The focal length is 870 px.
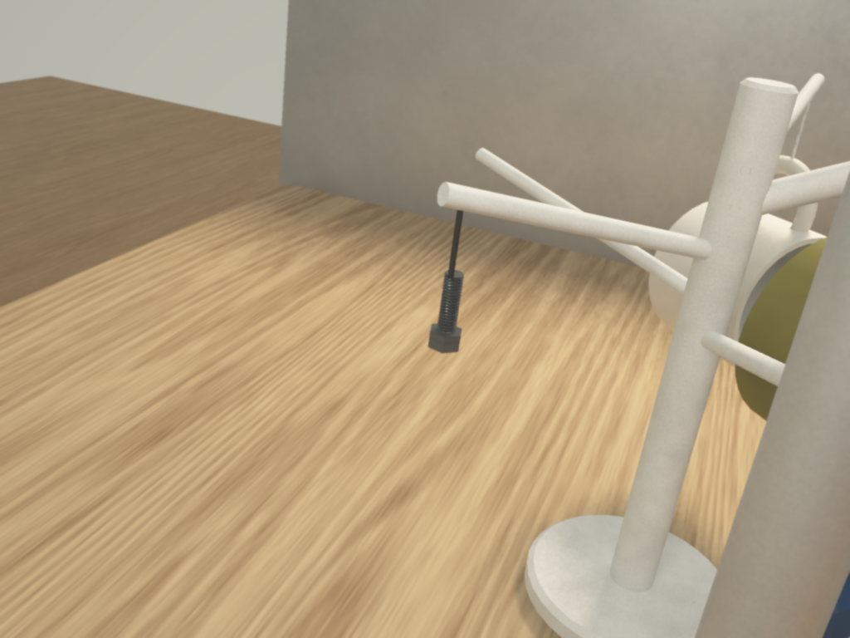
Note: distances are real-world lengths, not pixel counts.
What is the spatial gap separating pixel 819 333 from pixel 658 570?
378mm

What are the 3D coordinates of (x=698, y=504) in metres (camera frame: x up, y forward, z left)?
(-0.119, 0.560, -0.176)

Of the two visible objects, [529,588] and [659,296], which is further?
[659,296]

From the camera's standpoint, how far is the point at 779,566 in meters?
0.139

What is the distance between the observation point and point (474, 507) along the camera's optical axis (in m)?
0.528

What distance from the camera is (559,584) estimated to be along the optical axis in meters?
0.454

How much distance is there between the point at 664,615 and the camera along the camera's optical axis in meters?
0.442

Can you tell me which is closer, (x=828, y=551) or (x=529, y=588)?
(x=828, y=551)

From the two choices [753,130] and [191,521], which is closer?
[753,130]

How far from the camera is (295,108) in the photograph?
1.048 m

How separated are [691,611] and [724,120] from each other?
22.88 inches

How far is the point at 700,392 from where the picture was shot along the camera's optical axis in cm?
40.7

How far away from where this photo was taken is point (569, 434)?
620 mm

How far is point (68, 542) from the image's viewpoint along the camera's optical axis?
45.7 centimetres

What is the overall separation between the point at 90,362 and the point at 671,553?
41.6 cm

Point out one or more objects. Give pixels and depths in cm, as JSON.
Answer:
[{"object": "bolt", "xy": [447, 318], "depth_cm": 34.6}]

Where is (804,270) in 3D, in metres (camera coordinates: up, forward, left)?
(0.022, 0.396, -0.172)

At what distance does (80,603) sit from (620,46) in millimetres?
727
